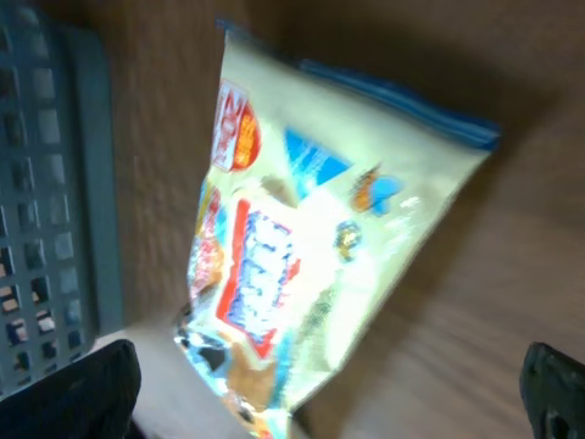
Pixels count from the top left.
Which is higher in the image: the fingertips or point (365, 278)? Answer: Point (365, 278).
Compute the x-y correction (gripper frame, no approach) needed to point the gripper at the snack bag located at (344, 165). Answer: 0.6 cm to the right; 2.6 cm up.
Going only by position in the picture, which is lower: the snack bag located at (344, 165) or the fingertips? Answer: The fingertips.
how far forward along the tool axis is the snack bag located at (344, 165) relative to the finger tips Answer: 7.7 cm.
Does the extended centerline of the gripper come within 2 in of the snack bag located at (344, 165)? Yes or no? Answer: Yes.
